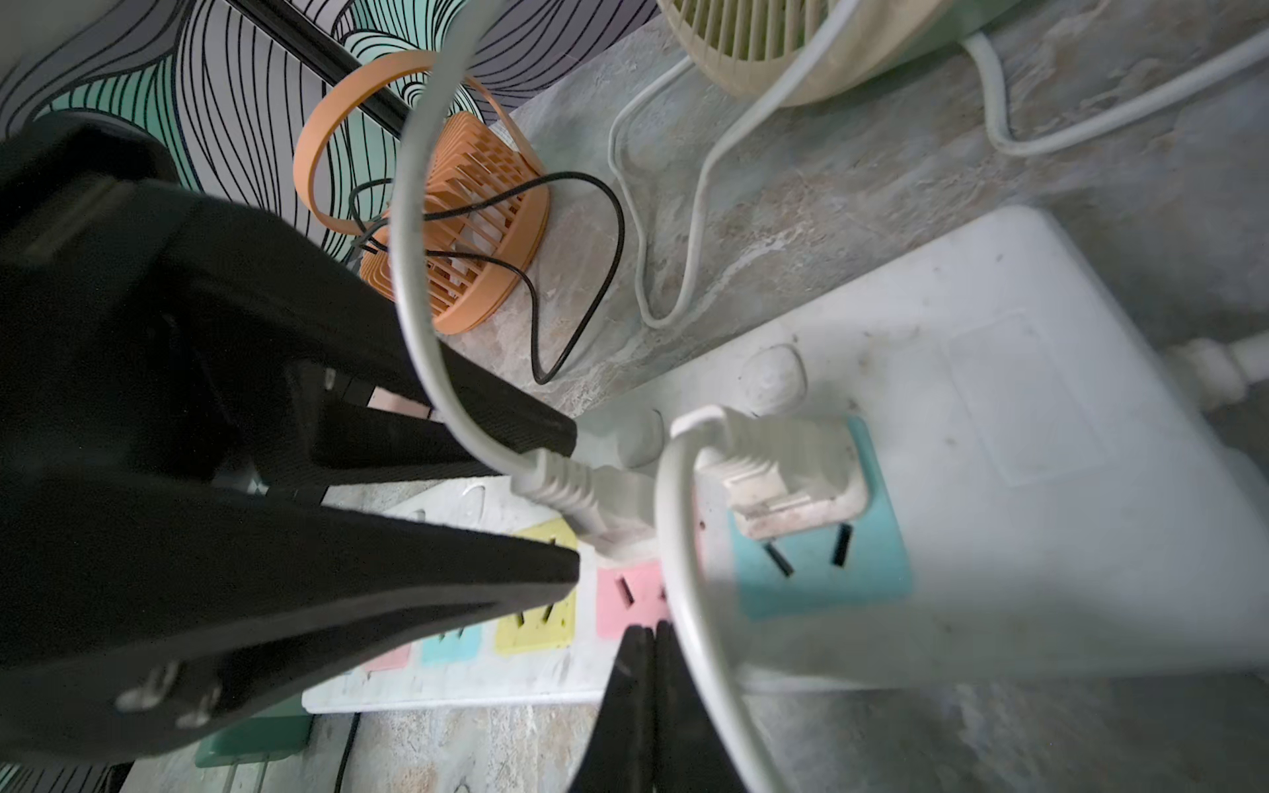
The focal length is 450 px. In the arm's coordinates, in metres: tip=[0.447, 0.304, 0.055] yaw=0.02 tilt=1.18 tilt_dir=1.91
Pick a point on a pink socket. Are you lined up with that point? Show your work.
Pink socket: at (627, 602)
Where the gripper would land if lowered straight down: (747, 663)
Gap right in the picture ~ -0.013 m
Gap up in the picture ~ 0.010 m
Picture right, in the arm's axes = (cos(yaw), sin(yaw)) = (cos(0.02), sin(0.02)) = (1.000, 0.020)
Picture up, in the arm's axes = (-sin(yaw), cos(yaw)) = (-0.020, 1.000)
Move = gap right * picture right + gap up * picture up = -0.013 * (1.000, 0.020) + 0.010 * (-0.020, 1.000) = (-0.013, 0.010) m
Goal = tip + move = (0.447, 0.304) + (-0.013, 0.010) = (0.434, 0.314) m
Length of the move = sqrt((-0.013)**2 + 0.010**2) = 0.016 m
Lined up (within 0.02 m)? 0.016 < 0.02, so yes
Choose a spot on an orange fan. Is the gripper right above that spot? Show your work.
Orange fan: at (474, 219)
Where the gripper would land if lowered straight down: (747, 663)
Gap right in the picture ~ -0.130 m
Gap up in the picture ~ 0.234 m
Picture right, in the arm's axes = (cos(yaw), sin(yaw)) = (cos(0.02), sin(0.02)) = (1.000, 0.020)
Picture up, in the arm's axes = (-sin(yaw), cos(yaw)) = (-0.020, 1.000)
Move = gap right * picture right + gap up * picture up = -0.130 * (1.000, 0.020) + 0.234 * (-0.020, 1.000) = (-0.135, 0.231) m
Goal = tip + move = (0.447, 0.304) + (-0.135, 0.231) = (0.312, 0.535) m
Length of the move = sqrt((-0.135)**2 + 0.231**2) = 0.268 m
Lined up (within 0.02 m)? 0.268 >= 0.02, so no
